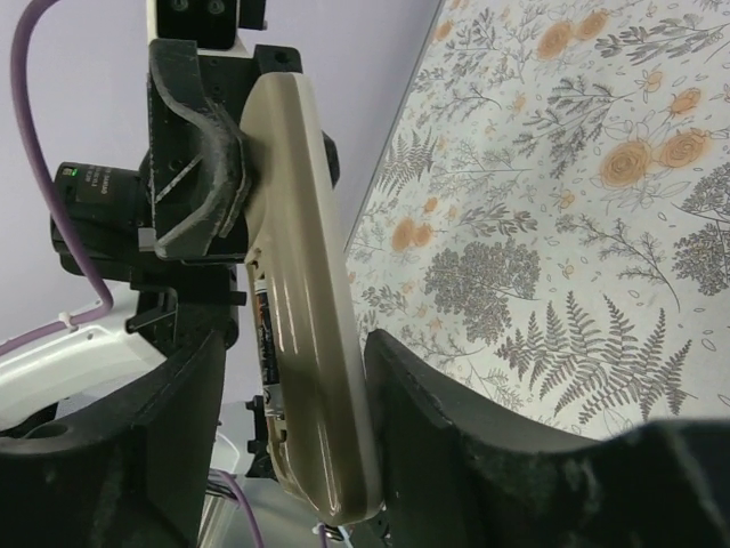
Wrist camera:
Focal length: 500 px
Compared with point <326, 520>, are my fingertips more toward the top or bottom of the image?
The fingertips are nearer the top of the image than point <326, 520>.

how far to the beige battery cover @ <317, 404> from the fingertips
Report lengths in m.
I estimate 0.027 m.

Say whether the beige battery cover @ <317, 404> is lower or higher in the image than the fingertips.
In the image, the beige battery cover @ <317, 404> appears lower than the fingertips.

